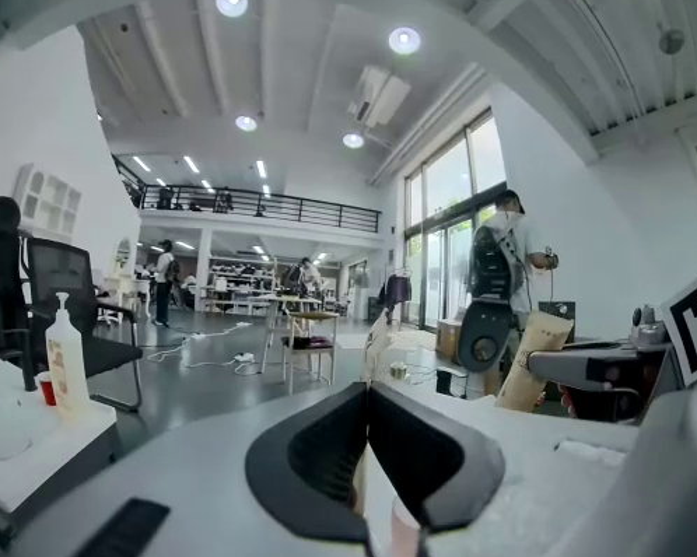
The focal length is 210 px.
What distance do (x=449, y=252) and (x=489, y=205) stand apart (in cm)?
119.4

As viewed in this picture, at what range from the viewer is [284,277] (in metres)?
2.29

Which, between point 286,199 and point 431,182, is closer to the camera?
point 431,182

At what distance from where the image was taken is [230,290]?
4787 millimetres

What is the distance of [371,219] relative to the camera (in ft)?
19.27

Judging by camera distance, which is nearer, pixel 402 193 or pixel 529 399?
pixel 529 399

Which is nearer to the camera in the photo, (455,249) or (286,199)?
(455,249)

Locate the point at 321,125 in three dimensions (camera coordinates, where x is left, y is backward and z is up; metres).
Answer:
(0.783, -4.844, 4.019)

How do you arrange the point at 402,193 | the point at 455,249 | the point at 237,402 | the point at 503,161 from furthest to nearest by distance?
the point at 402,193
the point at 455,249
the point at 503,161
the point at 237,402

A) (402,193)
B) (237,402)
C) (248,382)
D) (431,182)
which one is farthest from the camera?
(402,193)

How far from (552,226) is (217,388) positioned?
142.94 inches

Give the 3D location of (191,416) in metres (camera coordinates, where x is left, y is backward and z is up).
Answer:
(1.007, -1.044, -0.862)

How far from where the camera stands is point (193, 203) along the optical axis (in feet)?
16.12

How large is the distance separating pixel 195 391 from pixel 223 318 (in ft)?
11.05

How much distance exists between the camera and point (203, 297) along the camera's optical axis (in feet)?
15.42

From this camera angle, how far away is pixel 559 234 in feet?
5.40

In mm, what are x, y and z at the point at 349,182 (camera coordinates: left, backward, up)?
(10, -5701, 2727)

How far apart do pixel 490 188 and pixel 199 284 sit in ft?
20.92

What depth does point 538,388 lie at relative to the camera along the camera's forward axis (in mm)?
148

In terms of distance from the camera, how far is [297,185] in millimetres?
5415

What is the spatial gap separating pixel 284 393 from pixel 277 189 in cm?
535.8

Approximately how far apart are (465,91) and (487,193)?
6.264ft

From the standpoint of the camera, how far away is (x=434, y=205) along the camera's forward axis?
423.5cm
